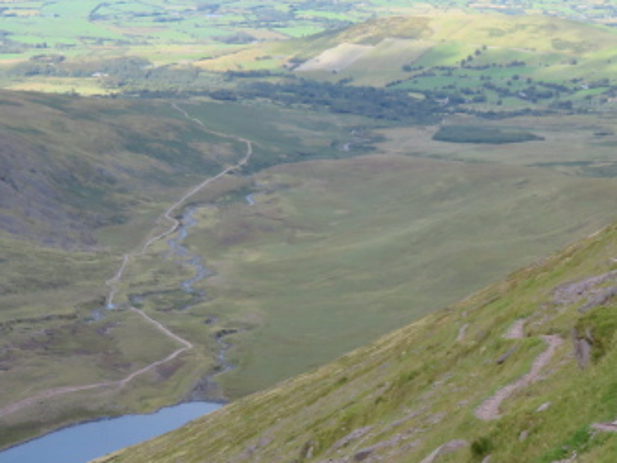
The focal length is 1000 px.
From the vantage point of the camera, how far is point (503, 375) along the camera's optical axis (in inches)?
1520

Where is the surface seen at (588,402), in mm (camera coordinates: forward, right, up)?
(26284, 7618, -4678)

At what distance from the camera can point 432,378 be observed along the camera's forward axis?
155 ft

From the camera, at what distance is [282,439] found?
58.8 metres

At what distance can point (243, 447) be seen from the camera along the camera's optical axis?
6444 cm

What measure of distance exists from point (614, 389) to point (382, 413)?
22185 mm

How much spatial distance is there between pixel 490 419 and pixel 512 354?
8.85 m

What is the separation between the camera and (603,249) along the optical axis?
65.7 metres

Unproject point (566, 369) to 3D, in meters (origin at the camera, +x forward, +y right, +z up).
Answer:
(32.76, 8.70, -4.67)

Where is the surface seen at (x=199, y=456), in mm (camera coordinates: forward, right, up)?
(70616, -7548, -15814)

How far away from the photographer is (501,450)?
27699 millimetres

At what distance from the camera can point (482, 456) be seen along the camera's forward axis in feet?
91.8

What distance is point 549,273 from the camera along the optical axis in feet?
215

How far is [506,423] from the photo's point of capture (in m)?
29.2

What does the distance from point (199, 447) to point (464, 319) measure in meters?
23.3
